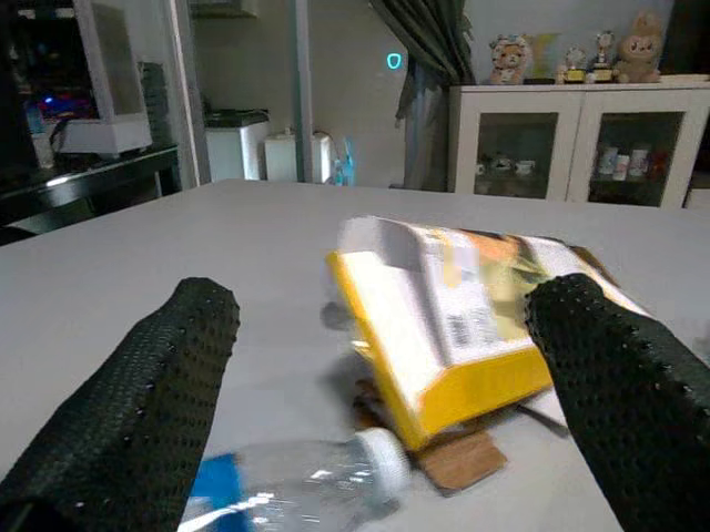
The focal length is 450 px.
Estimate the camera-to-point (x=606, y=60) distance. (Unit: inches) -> 57.8 inches
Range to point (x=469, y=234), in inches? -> 9.6 inches
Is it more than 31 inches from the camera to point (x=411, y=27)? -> Yep
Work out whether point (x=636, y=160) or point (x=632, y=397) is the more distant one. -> Point (x=636, y=160)
